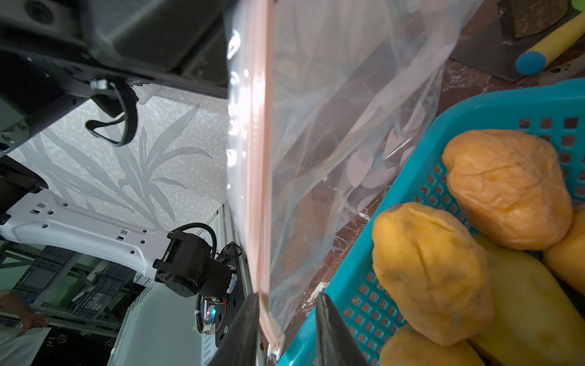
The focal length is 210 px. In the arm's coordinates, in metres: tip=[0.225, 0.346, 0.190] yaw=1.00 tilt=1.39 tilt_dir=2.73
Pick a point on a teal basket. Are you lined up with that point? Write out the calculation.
Teal basket: at (354, 296)
Going straight down, the gripper lands at: (287, 301)
Offset right in the picture: about -0.003 m
Offset up in the picture: about 0.031 m
Picture right, in the arm's axes = (cos(yaw), sin(yaw)) = (cos(1.00), sin(1.00)) = (0.540, 0.841)
Picture up, in the arm's axes = (-sin(yaw), cos(yaw)) = (-0.841, 0.540)
Move = offset right * picture right + offset up * picture up = -0.003 * (0.540, 0.841) + 0.031 * (-0.841, 0.540) = (-0.028, 0.014) m
Goal = tip + move = (0.225, 0.346) + (-0.028, 0.014) = (0.197, 0.360) m
Length of the move = sqrt((-0.028)^2 + 0.014^2) = 0.031 m
Lined up (within 0.02 m)? 0.031 >= 0.02, so no
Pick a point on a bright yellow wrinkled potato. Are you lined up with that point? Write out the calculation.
Bright yellow wrinkled potato: at (429, 258)
Going straight down, the gripper lands at: (287, 301)
Offset right in the picture: about 0.058 m
Offset up in the picture: about 0.026 m
Picture right, in the arm's axes = (cos(yaw), sin(yaw)) = (cos(1.00), sin(1.00)) = (0.540, 0.841)
Picture up, in the arm's axes = (-sin(yaw), cos(yaw)) = (-0.841, 0.540)
Move = offset right * picture right + offset up * picture up = 0.058 * (0.540, 0.841) + 0.026 * (-0.841, 0.540) = (0.009, 0.063) m
Goal = tip + move = (0.225, 0.346) + (0.009, 0.063) = (0.234, 0.409) m
Length of the move = sqrt(0.009^2 + 0.063^2) = 0.064 m
Lined up (within 0.02 m)? 0.064 >= 0.02, so no
